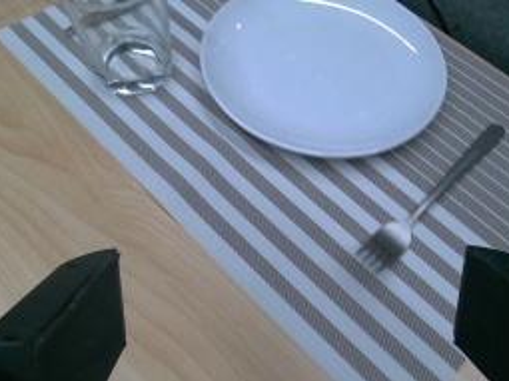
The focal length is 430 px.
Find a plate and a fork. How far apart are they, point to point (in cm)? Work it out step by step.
Plate: pixel (324, 70), depth ≈ 36.6 cm
Fork: pixel (386, 244), depth ≈ 29.8 cm
Difference in the image plane ≈ 15.0 cm
Depth difference = 36.6 − 29.8 = 6.8 cm
Straight-line distance = √(difference in the image plane² + depth difference²) = √(15.0² + 6.8²) = 16.5 cm
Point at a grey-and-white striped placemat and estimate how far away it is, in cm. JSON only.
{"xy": [280, 210], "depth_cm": 31.0}
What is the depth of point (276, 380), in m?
0.261
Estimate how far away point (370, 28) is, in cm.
38.6
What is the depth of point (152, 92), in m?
0.353
